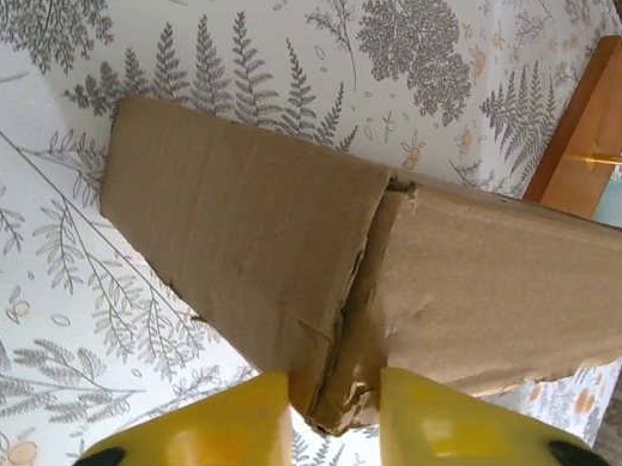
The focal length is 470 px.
measured depth of the spot at (113, 306) (cm)	21.8
camera-to-spot at (35, 199) distance (cm)	18.9
the spot at (134, 362) camera distance (cm)	23.2
the spot at (20, 182) → the spot at (201, 29) length (cm)	10.2
the spot at (581, 70) observed depth (cm)	44.6
